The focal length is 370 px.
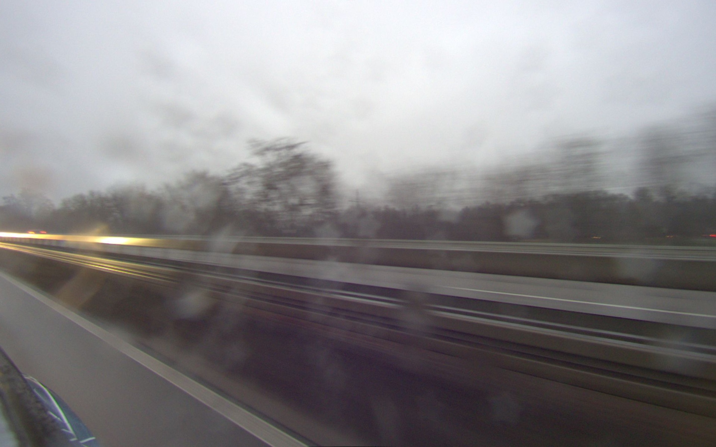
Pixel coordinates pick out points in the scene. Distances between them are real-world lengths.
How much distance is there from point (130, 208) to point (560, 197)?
200 ft

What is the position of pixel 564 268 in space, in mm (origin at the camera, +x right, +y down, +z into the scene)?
(1472, 310, 2587)

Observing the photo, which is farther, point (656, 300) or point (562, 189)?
point (562, 189)

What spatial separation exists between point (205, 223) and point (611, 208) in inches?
1567

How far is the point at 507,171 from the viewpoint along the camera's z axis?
74.0 ft

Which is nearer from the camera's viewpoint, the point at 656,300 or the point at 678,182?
the point at 656,300

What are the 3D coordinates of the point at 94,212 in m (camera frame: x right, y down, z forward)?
(-43.93, -1.60, 63.38)

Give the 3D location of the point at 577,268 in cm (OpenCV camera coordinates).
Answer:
(153, 30, 252)

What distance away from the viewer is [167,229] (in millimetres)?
45871

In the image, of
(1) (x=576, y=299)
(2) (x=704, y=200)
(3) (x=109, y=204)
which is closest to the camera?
(1) (x=576, y=299)

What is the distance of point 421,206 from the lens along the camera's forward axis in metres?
23.2

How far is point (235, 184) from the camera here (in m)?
33.7

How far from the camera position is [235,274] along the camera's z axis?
45.4ft

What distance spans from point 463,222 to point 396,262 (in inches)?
771

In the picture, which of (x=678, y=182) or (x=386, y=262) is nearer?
(x=386, y=262)

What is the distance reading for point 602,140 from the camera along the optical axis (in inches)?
679

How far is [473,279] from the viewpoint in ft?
9.95

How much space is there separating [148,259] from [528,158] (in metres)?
17.1

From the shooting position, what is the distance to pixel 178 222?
146 ft

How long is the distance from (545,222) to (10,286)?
20.4m

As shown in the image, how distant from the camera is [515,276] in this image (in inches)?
108

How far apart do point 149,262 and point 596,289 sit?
848 cm

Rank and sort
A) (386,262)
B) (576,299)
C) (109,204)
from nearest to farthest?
(576,299)
(386,262)
(109,204)
